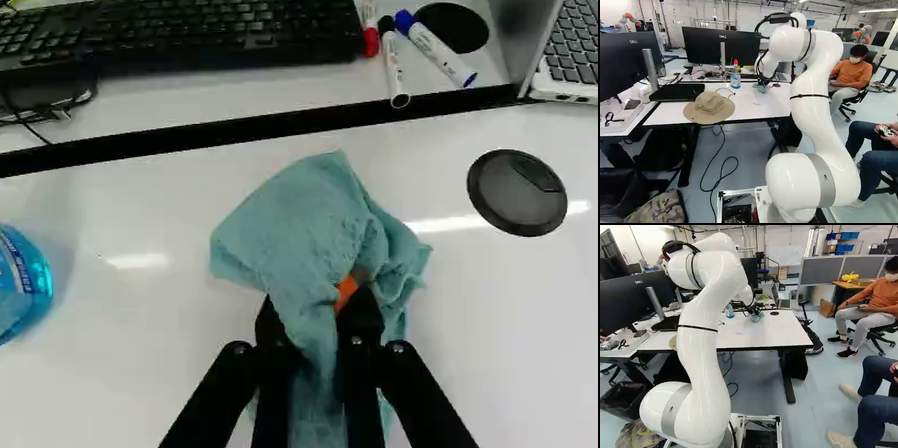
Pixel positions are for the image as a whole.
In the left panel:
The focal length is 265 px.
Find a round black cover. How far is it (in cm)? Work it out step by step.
Position in the image: (517, 195)
Edges: (470, 169), (565, 217)
Size in pixels = √((565 - 470)² + (217 - 169)²) = 106 px
Real size ≈ 9.1 cm
Distance = focal length × real size / size in pixels = 265 × 9.1 / 106 = 22.8 cm
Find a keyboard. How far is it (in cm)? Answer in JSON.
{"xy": [173, 32], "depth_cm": 26.8}
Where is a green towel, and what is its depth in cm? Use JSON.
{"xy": [306, 237], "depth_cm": 12.1}
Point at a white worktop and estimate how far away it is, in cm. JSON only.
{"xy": [140, 403], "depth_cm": 18.5}
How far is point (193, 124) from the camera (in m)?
0.265
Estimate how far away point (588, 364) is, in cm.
19.2
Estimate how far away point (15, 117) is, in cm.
25.8
